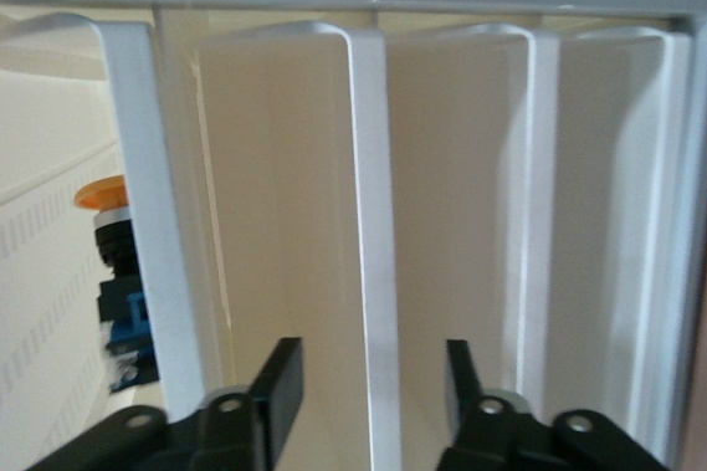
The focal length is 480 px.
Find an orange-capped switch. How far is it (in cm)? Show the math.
Pixel: (106, 200)
Edges: (96, 181), (104, 211)
Apparent size = sqrt((104 - 96)^2 + (211 - 181)^2) = 31 px
Actual size ≈ 1.2 cm
Distance = focal length * actual size / apparent size = 480 * 1.2 / 31 = 18.6 cm
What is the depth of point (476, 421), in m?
0.112
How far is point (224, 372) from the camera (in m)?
0.168
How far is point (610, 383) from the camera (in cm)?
25.4
